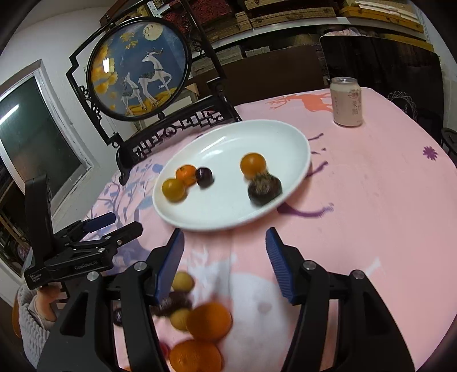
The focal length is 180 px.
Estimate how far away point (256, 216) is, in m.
0.169
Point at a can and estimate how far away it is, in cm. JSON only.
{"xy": [345, 89], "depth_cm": 21.9}
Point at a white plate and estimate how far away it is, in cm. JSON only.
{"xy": [222, 205], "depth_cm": 23.9}
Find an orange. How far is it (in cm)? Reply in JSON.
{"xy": [210, 320], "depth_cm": 11.1}
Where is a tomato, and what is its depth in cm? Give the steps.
Location: (253, 164)
Opposite edges: (241, 171), (264, 157)
Span in the image = sqrt((264 - 241)^2 + (171 - 157)^2) = 27 px
Real span ≈ 3.6 cm
Distance from the camera = focal length * real span / span in the image = 180 * 3.6 / 27 = 24.0 cm
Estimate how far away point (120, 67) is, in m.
0.325
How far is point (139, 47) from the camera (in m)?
0.306
